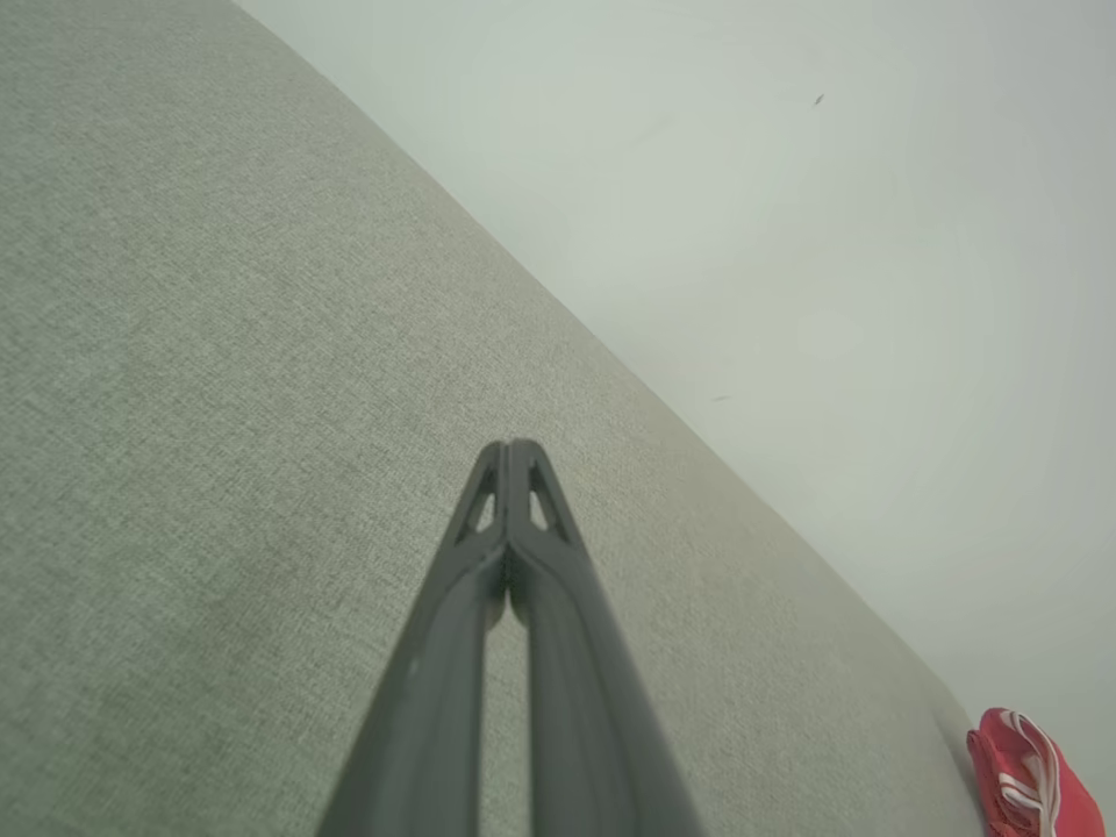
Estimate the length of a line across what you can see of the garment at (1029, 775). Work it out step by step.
Physical size ≈ 6.6 cm
Edges: (978, 787), (1070, 767)
Apparent size = √((1070 - 978)² + (787 - 767)²) = 94 px
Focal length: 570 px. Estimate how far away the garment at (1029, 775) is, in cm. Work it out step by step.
Distance from the camera = focal length × physical size / apparent size = 570 × 6.6 / 94 = 40.0 cm
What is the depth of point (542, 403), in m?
0.296
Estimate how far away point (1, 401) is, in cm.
13.8
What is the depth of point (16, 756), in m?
0.107
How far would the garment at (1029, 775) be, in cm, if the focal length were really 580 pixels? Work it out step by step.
Distance from the camera = focal length × physical size / apparent size = 580 × 6.6 / 94 = 40.7 cm
